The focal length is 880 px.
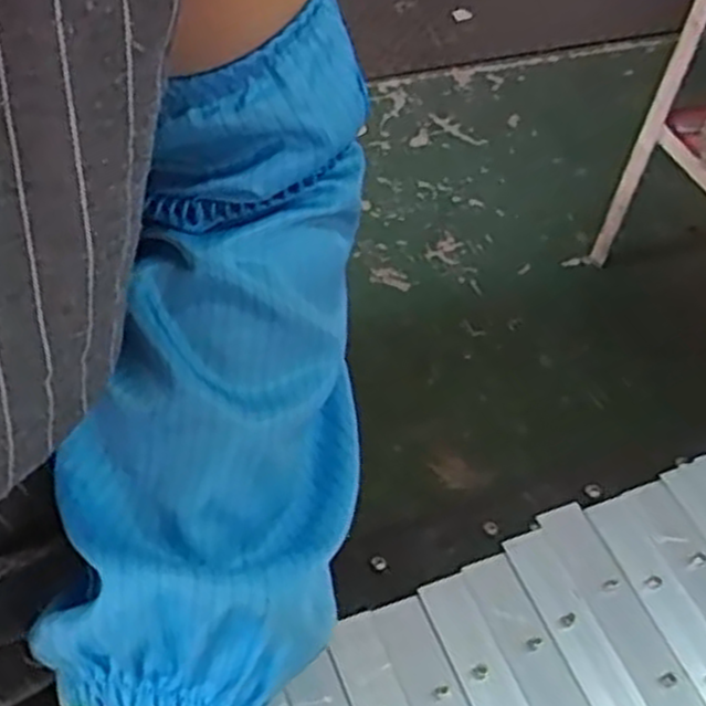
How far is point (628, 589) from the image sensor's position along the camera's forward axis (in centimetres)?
44.6

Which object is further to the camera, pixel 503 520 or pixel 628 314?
pixel 628 314

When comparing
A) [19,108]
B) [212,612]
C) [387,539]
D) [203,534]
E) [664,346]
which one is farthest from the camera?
[664,346]

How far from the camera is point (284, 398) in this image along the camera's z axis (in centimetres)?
31.7

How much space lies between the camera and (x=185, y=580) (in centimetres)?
26.5

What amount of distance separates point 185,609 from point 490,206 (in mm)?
1738

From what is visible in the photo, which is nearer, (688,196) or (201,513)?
(201,513)

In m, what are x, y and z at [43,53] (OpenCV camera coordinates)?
(-0.056, -0.054, 0.152)

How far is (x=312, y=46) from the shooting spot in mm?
284

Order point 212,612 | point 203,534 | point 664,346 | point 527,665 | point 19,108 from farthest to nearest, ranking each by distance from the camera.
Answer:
point 664,346 > point 527,665 > point 203,534 > point 212,612 > point 19,108

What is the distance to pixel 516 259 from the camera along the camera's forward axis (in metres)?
1.790

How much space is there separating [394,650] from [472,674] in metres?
0.035

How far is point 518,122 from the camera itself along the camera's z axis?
2139mm

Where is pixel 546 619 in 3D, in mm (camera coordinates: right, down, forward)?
(90, 123, 435)

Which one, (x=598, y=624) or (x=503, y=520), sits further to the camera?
(x=503, y=520)

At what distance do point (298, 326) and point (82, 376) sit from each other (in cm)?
11.5

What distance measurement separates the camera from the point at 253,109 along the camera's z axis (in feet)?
0.902

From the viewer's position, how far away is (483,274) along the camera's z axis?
5.849 ft

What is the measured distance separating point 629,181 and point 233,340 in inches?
58.22

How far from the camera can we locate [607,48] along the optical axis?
2.361 meters

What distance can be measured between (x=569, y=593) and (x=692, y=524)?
0.258ft

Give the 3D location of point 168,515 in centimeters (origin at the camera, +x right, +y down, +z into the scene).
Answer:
(-6.2, 5.4, 29.7)

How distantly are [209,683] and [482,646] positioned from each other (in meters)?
0.181
